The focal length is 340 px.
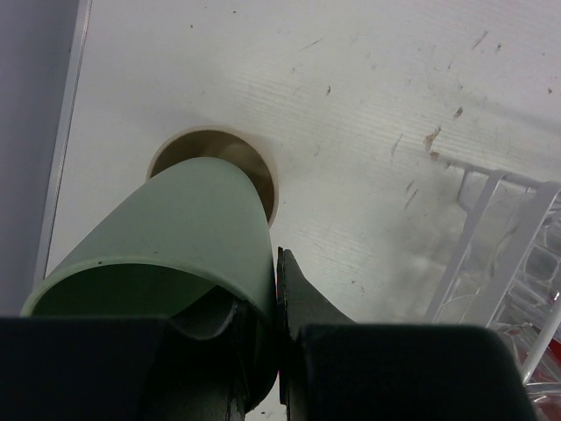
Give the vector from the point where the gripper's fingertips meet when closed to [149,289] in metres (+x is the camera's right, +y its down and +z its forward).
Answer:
(-0.053, 0.010, 0.003)

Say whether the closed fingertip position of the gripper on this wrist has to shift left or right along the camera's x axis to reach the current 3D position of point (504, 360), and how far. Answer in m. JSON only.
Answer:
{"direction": "right", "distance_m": 0.029}

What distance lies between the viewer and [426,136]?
278 millimetres

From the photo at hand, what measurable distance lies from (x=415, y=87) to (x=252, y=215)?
0.197m

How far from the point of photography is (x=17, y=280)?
0.341 m

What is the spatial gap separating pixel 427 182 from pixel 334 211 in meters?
0.082

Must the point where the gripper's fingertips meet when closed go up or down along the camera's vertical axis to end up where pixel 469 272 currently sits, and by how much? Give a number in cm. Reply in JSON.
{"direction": "down", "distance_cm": 2.9}

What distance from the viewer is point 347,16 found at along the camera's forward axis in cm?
25.8

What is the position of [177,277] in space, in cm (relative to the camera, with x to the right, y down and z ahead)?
(-5.1, 3.0, 16.0)

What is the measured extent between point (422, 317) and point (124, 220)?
0.296 m

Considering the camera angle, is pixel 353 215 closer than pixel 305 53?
No

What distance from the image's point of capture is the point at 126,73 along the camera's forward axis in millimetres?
279

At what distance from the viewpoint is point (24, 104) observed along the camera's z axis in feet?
0.943

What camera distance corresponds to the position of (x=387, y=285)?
314mm

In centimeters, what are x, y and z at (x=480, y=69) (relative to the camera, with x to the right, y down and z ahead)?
(15.1, -11.1, 26.2)

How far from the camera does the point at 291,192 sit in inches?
11.67

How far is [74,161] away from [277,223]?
0.619 ft

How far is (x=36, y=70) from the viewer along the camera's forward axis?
0.283 metres

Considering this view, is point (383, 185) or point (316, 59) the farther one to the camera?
point (383, 185)

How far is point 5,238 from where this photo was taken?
0.321 meters

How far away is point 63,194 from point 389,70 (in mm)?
303

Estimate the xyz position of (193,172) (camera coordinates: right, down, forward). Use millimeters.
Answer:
(-42, -18, 153)

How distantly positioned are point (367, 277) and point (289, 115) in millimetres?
160

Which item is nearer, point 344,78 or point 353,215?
point 344,78

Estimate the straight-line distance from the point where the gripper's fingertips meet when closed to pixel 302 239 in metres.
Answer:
0.160
